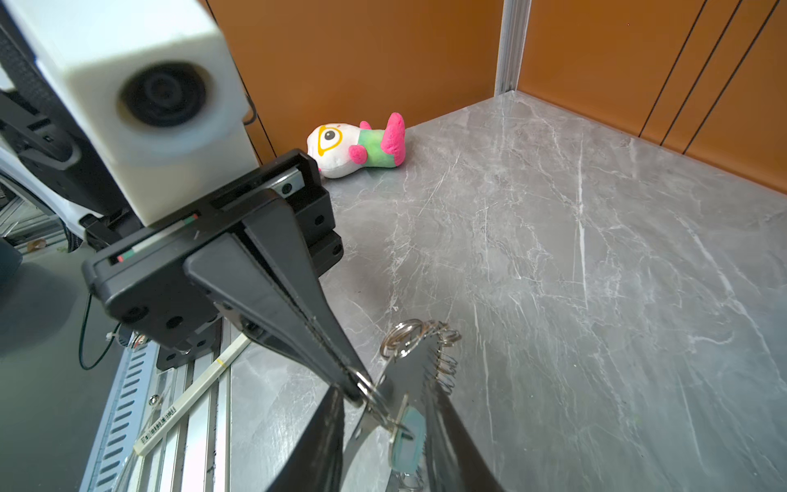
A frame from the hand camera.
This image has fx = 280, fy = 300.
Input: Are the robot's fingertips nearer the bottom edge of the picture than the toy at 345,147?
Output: Yes.
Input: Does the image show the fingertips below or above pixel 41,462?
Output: The fingertips appear above pixel 41,462 in the image.
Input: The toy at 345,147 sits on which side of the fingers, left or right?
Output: Confirmed: left.
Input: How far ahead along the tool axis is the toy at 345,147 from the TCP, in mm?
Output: Roughly 439 mm ahead of the tips.
